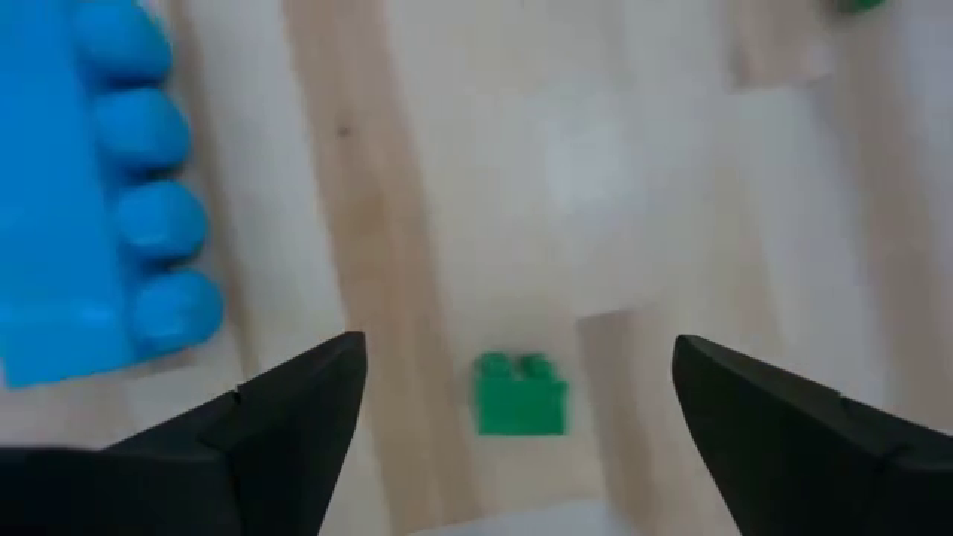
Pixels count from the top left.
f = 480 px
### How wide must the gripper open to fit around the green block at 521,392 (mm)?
33

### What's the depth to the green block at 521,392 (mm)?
168

